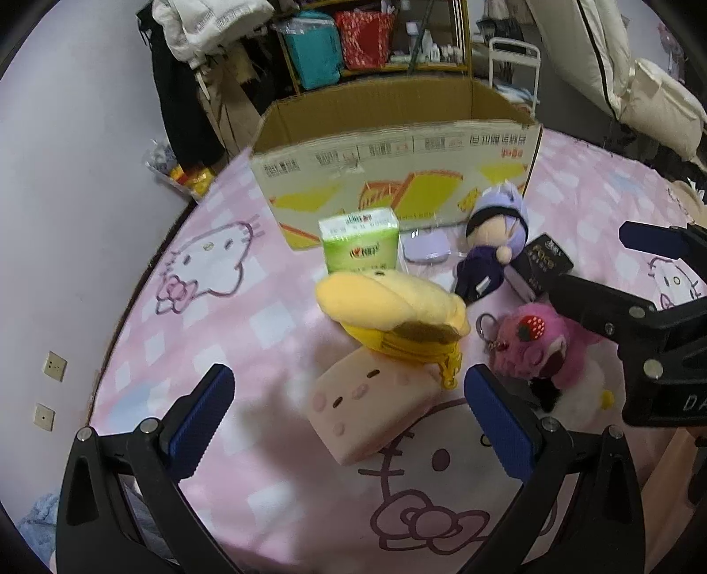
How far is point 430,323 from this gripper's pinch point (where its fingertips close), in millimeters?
54

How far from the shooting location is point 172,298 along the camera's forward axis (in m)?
0.282

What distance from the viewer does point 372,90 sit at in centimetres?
25.0

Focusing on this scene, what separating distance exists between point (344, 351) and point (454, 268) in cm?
12.0

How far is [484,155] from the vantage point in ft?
0.600

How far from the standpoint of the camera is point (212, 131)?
0.829 meters

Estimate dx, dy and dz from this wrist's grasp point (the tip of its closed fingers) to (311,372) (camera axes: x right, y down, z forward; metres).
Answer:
(-0.029, 0.030, 0.070)

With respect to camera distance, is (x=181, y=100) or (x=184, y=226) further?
(x=181, y=100)

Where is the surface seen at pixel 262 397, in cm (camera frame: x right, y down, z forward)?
(-6.8, 8.5, 19.3)

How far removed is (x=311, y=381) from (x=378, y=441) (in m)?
0.075

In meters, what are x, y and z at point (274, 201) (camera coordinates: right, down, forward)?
(-0.061, -0.071, 0.210)

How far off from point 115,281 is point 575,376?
4.116 ft

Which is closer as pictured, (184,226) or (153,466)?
(153,466)

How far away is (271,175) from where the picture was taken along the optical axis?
18.7 cm

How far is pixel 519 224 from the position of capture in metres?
0.170

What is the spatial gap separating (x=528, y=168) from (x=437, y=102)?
0.144m

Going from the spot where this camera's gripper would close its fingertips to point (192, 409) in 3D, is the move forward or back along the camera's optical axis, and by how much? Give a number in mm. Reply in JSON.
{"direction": "back", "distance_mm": 59}

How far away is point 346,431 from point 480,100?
0.348 metres

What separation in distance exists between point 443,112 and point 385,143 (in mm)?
175

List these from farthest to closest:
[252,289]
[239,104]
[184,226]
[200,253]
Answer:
[239,104] > [184,226] > [200,253] > [252,289]

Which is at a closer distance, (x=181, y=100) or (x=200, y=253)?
(x=200, y=253)

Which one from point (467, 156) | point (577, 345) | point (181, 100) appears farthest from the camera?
point (181, 100)

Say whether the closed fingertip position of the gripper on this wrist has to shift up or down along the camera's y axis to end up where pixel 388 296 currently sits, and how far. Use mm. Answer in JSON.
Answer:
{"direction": "up", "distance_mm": 30}

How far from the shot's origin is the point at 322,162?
183 millimetres

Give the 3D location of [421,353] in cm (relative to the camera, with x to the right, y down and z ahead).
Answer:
(4.1, 3.7, 14.9)

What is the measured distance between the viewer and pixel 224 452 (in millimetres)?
170

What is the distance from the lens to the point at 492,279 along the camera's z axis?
6.73 inches
